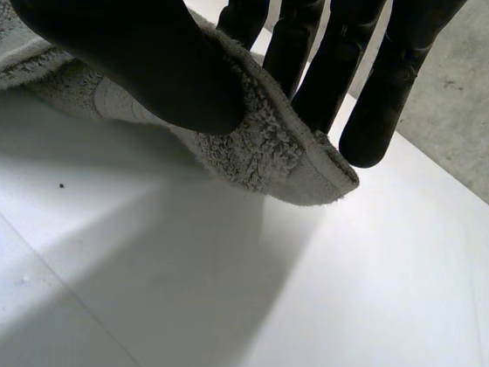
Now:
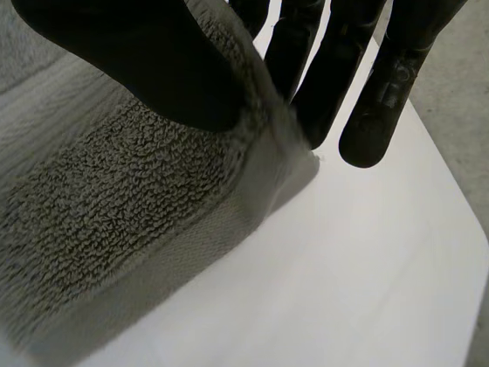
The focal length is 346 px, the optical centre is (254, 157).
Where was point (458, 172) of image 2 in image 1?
[452, 169]
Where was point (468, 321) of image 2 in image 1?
out of view
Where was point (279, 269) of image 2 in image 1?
[363, 324]
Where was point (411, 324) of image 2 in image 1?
out of view
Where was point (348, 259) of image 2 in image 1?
[420, 286]
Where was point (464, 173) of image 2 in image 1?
[459, 167]
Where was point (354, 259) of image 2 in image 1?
[424, 285]
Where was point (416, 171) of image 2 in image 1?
[421, 178]
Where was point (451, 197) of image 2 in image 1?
[461, 194]
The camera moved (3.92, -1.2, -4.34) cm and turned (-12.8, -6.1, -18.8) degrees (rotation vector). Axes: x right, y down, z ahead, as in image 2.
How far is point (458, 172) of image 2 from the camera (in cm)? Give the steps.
Match in image 1: (452, 169)
Lens distortion: small
Corrected for the turn = (452, 169) rotated by (12.8, 6.1, 18.8) degrees = (500, 165)
Disparity in x = 500 - 458 = 42 px
Pixels from centre = 500 - 254 = 246 px
Depth = (focal length · move right - pixels from centre · move ahead) / disparity = (346 · 3.92 - 246 · (-4.34)) / 42 = (1356.32 - (-1067.64)) / 42 = 2423.96 / 42 = 57.7 cm
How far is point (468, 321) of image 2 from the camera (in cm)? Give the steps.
Match in image 1: out of view, so can't triangulate
Depth ≈ 42.4 cm
